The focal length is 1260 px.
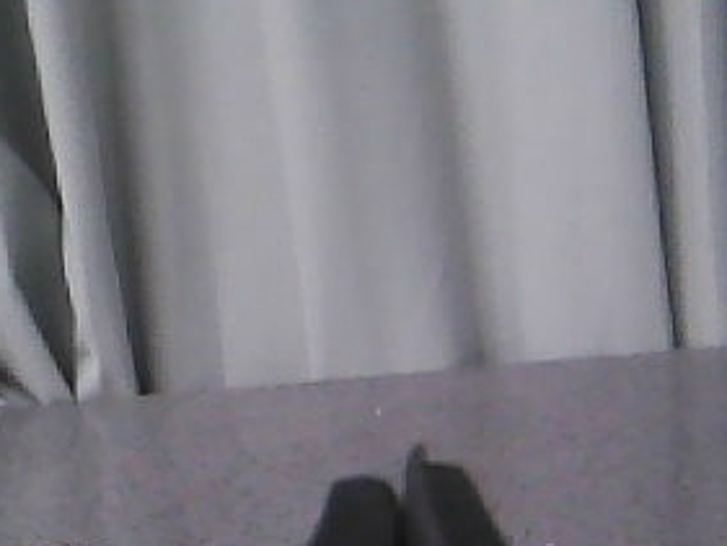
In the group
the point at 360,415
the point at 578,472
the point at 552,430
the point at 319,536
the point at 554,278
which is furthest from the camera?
the point at 554,278

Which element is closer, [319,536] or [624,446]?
[319,536]

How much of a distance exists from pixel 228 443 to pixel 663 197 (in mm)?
309

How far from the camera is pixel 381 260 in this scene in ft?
2.64

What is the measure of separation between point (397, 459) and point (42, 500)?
0.19m

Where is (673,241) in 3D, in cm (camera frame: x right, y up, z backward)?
(19.8, 2.0, -80.0)

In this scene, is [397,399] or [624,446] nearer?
[624,446]

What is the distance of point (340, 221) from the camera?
0.80 metres

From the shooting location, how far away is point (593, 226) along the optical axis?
79.3 cm

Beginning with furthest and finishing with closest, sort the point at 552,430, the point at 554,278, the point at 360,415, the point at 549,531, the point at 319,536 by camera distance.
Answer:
the point at 554,278, the point at 360,415, the point at 552,430, the point at 549,531, the point at 319,536

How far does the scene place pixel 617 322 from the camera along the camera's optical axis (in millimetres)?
810

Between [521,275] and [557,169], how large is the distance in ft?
0.24

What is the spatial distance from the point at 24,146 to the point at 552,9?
1.111 ft

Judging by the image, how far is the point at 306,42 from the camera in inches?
30.02

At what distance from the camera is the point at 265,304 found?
0.83m

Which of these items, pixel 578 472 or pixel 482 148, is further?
pixel 482 148

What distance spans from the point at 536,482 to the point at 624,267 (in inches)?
8.06

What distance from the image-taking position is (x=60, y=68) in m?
0.77

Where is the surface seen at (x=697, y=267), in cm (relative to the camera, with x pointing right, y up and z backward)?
(21.2, 0.3, -80.0)

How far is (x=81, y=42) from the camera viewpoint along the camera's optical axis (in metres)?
0.77

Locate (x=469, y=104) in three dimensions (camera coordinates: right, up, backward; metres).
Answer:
(0.066, 0.105, -0.786)

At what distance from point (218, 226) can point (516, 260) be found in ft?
0.64

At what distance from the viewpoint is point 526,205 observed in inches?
31.38
